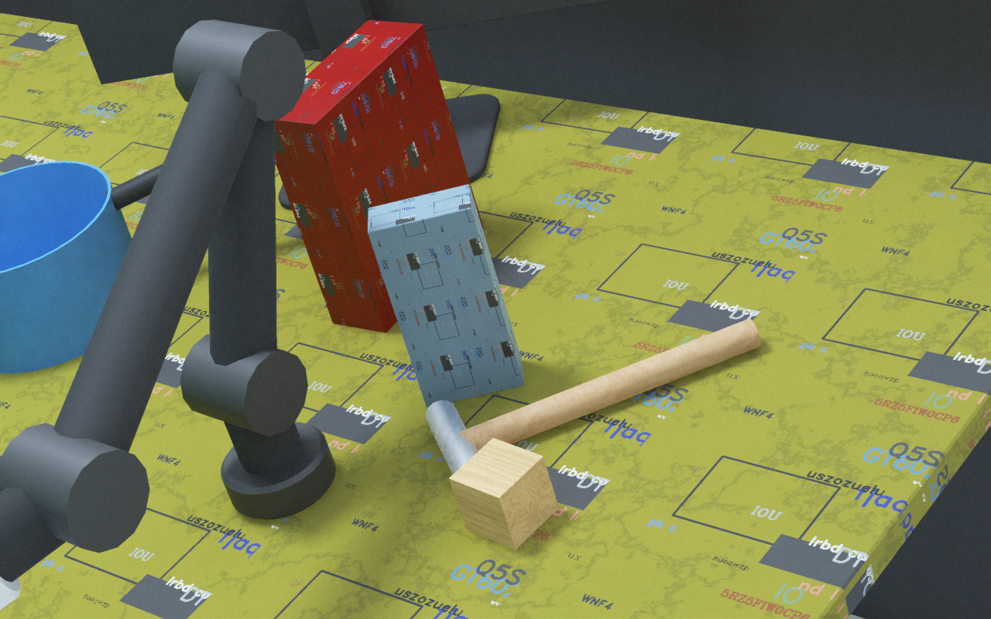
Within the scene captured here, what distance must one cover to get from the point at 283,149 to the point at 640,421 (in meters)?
0.40

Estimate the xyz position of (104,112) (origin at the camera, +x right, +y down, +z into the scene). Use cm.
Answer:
(-45.3, -22.8, 242.5)

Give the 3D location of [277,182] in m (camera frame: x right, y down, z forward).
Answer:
(-0.228, -0.132, 2.187)

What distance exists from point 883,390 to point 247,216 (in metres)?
0.52

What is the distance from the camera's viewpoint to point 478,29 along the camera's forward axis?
7.619 ft

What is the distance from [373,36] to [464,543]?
506 millimetres

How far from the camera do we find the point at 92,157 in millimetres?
2340

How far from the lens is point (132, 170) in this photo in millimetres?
2290

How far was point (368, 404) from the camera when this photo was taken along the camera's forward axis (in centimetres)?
182.3

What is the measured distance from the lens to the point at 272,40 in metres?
1.59

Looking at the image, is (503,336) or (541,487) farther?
(503,336)

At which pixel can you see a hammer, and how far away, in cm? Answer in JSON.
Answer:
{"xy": [586, 394], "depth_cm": 171.9}

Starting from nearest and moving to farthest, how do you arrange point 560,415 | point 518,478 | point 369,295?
point 518,478, point 560,415, point 369,295

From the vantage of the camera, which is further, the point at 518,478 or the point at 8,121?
the point at 8,121

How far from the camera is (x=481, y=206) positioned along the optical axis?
2.05 metres

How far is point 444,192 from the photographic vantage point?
5.634 feet

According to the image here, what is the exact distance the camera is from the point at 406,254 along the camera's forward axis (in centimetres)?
170.9

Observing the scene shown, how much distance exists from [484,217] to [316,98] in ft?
0.89
